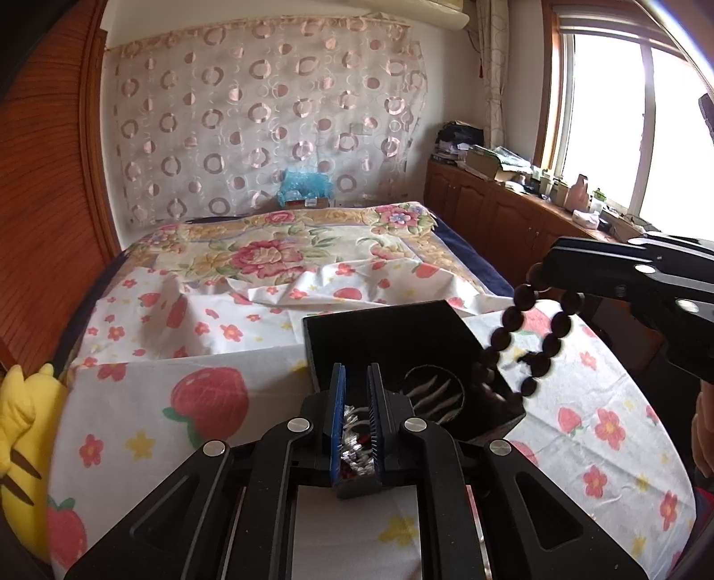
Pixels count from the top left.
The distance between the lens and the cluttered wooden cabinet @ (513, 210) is 51.3 in.
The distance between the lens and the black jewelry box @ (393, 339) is 9.4 in.
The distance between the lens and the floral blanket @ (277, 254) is 38.4 in.
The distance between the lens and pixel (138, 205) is 56.5 in.
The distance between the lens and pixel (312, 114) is 60.4 in.
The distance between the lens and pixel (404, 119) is 66.0 in.
